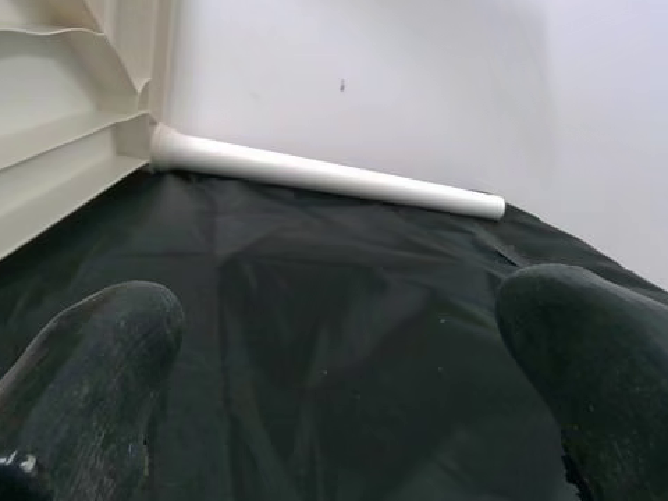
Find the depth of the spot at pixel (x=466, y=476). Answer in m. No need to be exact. about 0.22 m
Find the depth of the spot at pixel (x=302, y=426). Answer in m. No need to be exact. about 0.23 m
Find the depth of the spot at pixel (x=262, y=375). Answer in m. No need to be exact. about 0.26 m
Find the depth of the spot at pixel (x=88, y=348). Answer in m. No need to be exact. about 0.07 m
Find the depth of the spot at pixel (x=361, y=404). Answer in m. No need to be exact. about 0.25 m
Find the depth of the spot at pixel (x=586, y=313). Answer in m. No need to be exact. about 0.08 m
